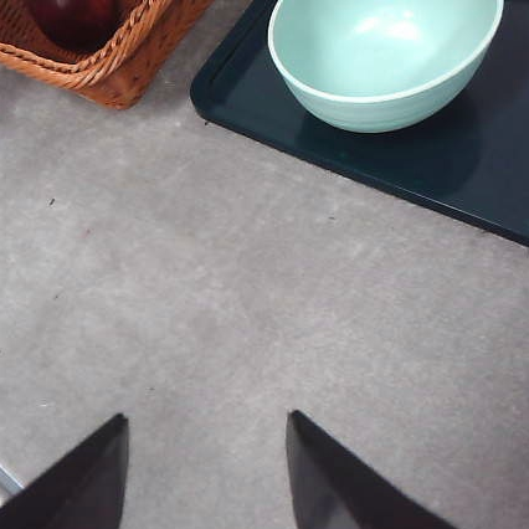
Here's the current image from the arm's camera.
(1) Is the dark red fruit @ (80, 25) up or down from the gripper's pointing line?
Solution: up
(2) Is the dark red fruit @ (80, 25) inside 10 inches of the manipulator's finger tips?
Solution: no
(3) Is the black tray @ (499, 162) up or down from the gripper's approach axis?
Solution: up
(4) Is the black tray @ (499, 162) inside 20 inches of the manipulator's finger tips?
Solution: yes
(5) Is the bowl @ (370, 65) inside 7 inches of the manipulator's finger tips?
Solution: no
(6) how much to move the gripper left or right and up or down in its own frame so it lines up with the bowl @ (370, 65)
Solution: 4.1 inches right, 3.1 inches up
